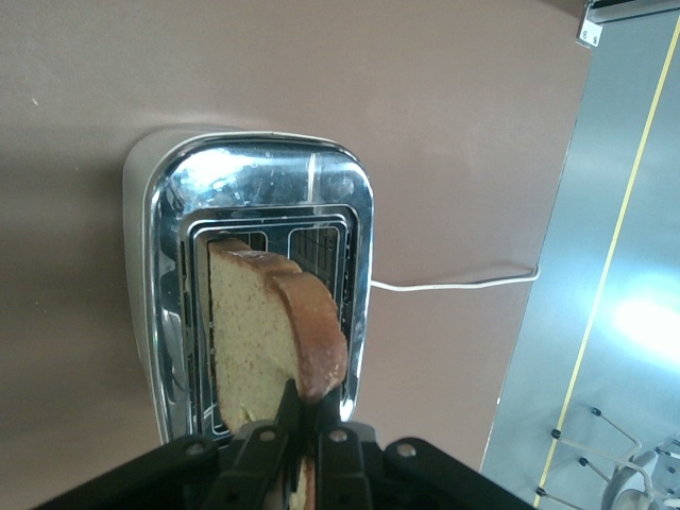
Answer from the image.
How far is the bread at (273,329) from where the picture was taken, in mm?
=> The bread at (273,329) sits about 161 mm away.
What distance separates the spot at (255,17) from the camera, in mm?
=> The depth is 387 mm.
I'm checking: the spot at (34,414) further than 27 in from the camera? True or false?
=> false
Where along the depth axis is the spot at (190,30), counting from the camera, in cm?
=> 36.3 cm, roughly.
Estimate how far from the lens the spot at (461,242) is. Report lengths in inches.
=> That's 24.5 in.
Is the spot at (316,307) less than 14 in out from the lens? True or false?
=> true
